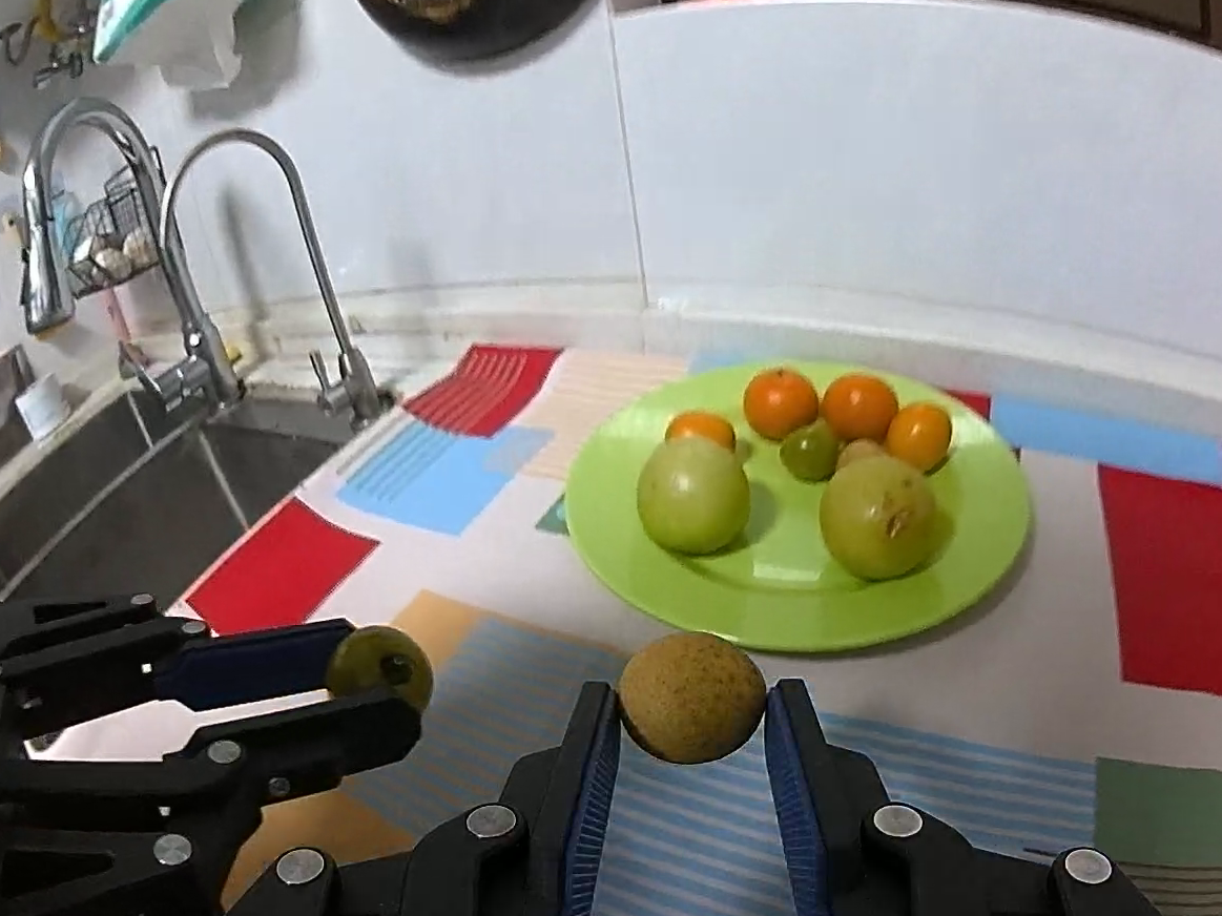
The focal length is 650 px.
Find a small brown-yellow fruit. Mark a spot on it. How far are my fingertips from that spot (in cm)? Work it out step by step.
Where the fingertips would meet: at (696, 701), depth ≈ 12.9 cm
Small brown-yellow fruit: at (690, 690), depth ≈ 11.3 cm
Ahead = object depth − fingertip depth = 11.3 − 12.9 = -1.6 cm
Right of the fingertips ≈ -0.1 cm
Down from the fingertips ≈ -0.7 cm
Straight-line distance = √(ahead² + right² + down²) = √((-1.6)² + (-0.1)² + (-0.7)²) = 1.7 cm
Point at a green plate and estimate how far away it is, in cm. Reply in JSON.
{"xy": [772, 590], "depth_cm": 26.5}
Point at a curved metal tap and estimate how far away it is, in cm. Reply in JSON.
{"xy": [352, 391], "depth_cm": 45.5}
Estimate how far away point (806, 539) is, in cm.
28.9
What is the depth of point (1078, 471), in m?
0.312
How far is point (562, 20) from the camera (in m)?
0.312
